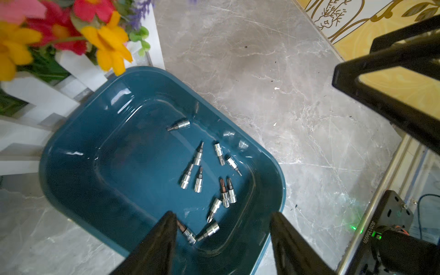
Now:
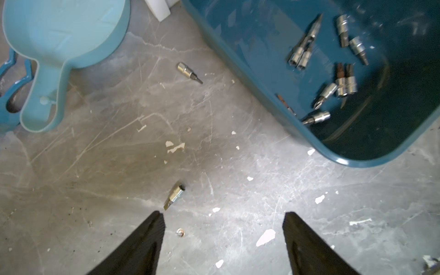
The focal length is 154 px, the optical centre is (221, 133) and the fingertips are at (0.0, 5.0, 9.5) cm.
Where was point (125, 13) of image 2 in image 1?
out of view
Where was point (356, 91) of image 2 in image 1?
[236, 201]
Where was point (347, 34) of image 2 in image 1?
[222, 156]
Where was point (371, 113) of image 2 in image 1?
[249, 212]
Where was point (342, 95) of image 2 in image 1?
[226, 207]
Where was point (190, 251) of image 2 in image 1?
out of view
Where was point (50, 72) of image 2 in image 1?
out of view
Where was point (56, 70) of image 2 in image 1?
out of view
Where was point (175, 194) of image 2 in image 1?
out of view
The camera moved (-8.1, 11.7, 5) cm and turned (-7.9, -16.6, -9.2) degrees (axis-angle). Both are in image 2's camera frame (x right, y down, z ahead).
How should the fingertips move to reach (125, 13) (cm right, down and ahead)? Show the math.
Same point in image 1: out of view, so can't triangulate
Depth by eye ≈ 18.6 cm
Right of the camera ≈ -11.7 cm
Down from the camera ≈ -13.7 cm
From the fingertips = (right, down, depth) − fingertips = (-11.7, -13.7, 18.6) − (0.0, 5.0, 9.5) = (-11.7, -18.7, 9.1) cm
Is that point where the fingertips would close? no
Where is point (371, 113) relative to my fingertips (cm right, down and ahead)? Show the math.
Same point in image 1: (249, 212)
Lens distortion: small
Corrected for the turn = (249, 212) rotated by (7.9, 16.6, 9.2) degrees = (283, 199)
Parallax in x = 283 − 371 = -88 px
Pixels from centre = 283 − 221 = 62 px
Depth = (focal length × move right − pixels from centre × move ahead) ÷ parallax = (154 × (-8.1) − 62 × 5) ÷ (-88) = (-1247.4 − 310) ÷ (-88) = -1557.4 ÷ (-88) = 17.7 cm
Right of the camera ≈ 17.4 cm
Down from the camera ≈ -2.1 cm
From the fingertips = (right, down, depth) − fingertips = (17.4, -2.1, 17.7) − (0.0, 5.0, 9.5) = (17.4, -7.1, 8.2) cm
Is that point where the fingertips would close? no
